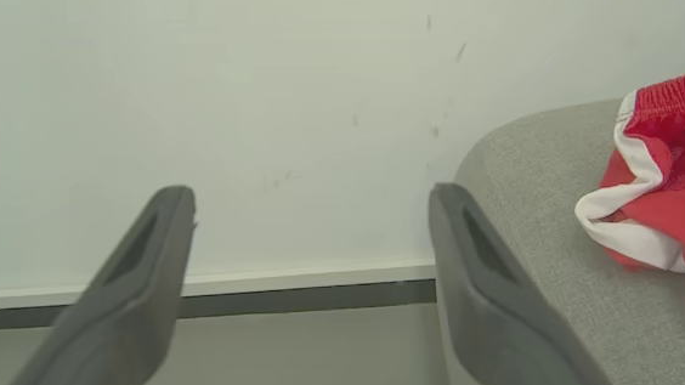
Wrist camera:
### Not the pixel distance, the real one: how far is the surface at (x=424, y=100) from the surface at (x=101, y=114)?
0.369 metres.

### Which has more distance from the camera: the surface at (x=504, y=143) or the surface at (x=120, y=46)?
The surface at (x=120, y=46).

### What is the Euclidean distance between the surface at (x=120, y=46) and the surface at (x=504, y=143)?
0.419 metres.

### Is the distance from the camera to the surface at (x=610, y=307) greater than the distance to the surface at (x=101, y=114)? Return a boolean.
False

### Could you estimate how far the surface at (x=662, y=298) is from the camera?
0.299 metres.

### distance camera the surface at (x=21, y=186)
0.724 metres.

